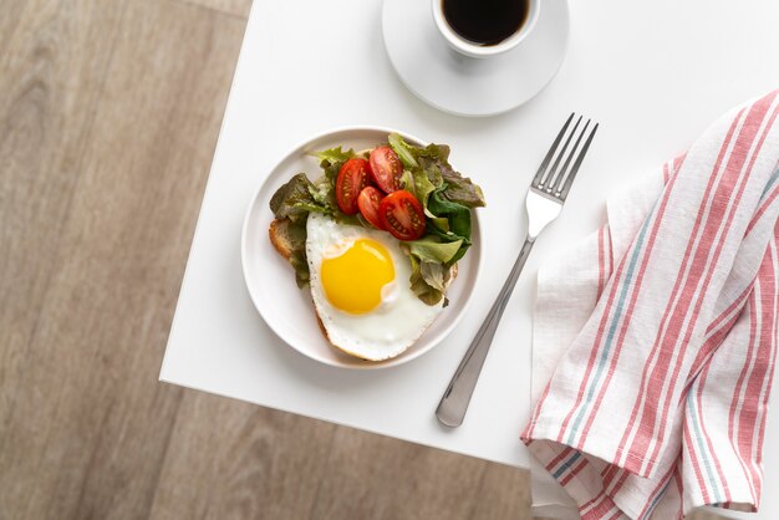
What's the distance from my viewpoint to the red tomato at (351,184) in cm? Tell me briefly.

71.2 centimeters from the camera.

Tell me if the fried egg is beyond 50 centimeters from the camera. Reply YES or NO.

YES

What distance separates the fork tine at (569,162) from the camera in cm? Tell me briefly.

Estimated at 74.6 centimeters.

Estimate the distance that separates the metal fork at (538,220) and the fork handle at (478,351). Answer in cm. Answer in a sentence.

The distance is about 8.8 centimeters.

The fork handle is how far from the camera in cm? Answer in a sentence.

The camera is 74.3 centimeters from the fork handle.

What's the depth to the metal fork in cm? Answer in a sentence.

It's roughly 74.8 centimeters from the lens.

